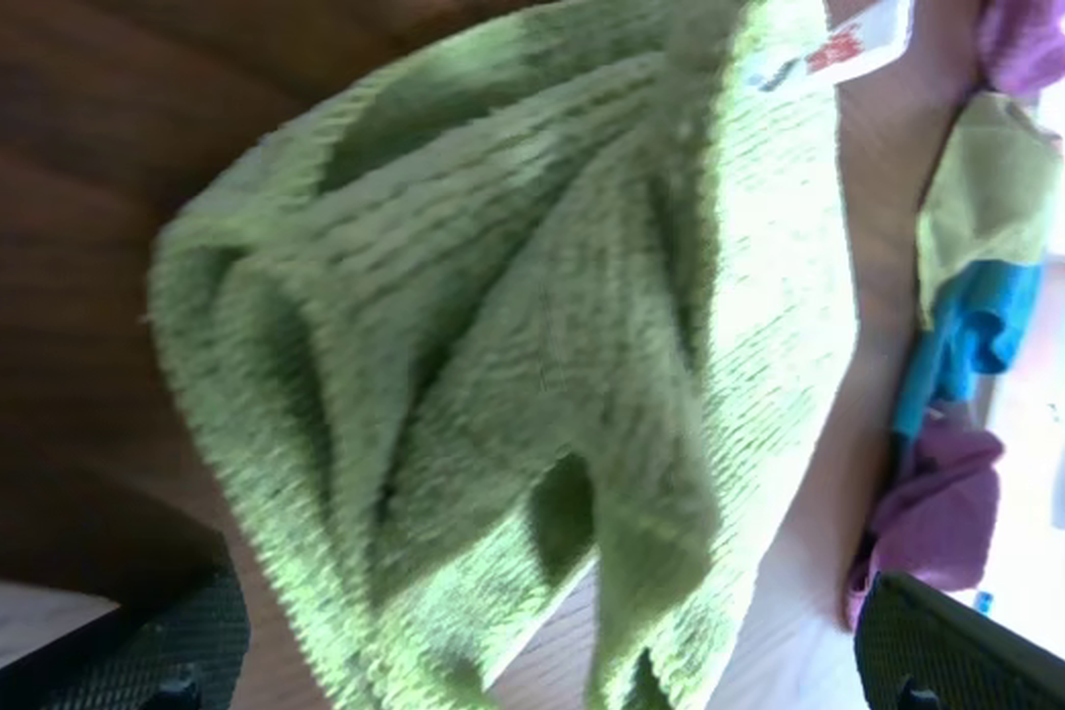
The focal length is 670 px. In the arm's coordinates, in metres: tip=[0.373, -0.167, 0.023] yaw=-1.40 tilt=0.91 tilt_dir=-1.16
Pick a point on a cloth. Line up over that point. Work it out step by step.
Cloth: pixel (504, 337)
Spot straight below the gripper: (536, 602)
Offset right in the image ≈ -0.004 m
Offset up in the image ≈ 0.039 m
Image right, in the arm's axes = (cos(yaw), sin(yaw)) = (cos(-1.40), sin(-1.40)) = (0.170, -0.985)
Image up, in the arm's axes = (-sin(yaw), cos(yaw)) = (0.985, 0.170)
Move = offset right × image right + offset up × image up = -0.004 × (0.170, -0.985) + 0.039 × (0.985, 0.170) = (0.038, 0.011) m
Target = tip + move = (0.373, -0.167) + (0.038, 0.011) = (0.411, -0.156) m
Distance to move = √(0.038² + 0.011²) = 0.040 m
Lined up already (within 0.02 m)? 0.040 ≥ 0.02, so no
